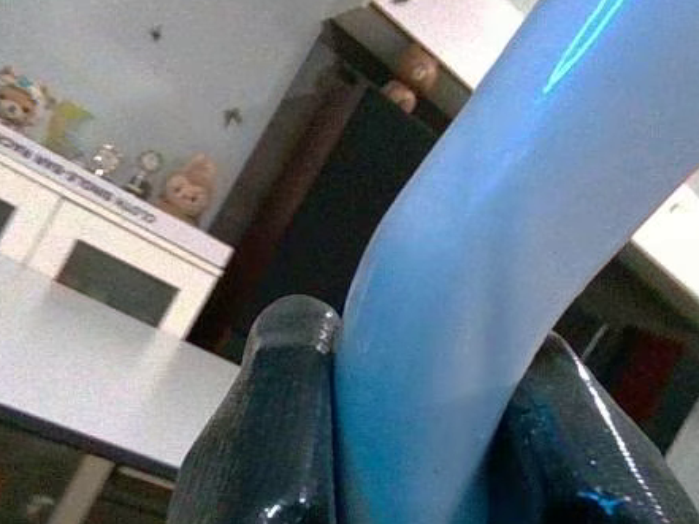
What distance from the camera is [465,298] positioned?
0.06 metres

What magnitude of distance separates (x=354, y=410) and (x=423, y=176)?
0.088 feet

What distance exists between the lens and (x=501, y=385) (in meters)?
0.07

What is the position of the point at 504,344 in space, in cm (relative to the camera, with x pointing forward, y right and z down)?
(6.6, 1.6, 0.9)

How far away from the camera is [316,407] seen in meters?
0.07

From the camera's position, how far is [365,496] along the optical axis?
70 millimetres

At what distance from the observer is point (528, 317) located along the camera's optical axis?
6.5cm

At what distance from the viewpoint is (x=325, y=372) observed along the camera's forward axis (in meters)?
0.07

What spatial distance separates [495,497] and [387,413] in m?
0.02

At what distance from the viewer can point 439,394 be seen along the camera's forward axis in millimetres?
66

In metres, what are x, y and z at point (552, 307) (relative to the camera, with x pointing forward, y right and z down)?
(0.067, 0.021, 0.005)

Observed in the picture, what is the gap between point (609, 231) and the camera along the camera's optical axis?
66 millimetres

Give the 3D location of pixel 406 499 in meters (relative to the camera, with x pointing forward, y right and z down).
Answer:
(0.069, 0.006, 0.026)

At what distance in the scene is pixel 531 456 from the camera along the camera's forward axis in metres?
0.06
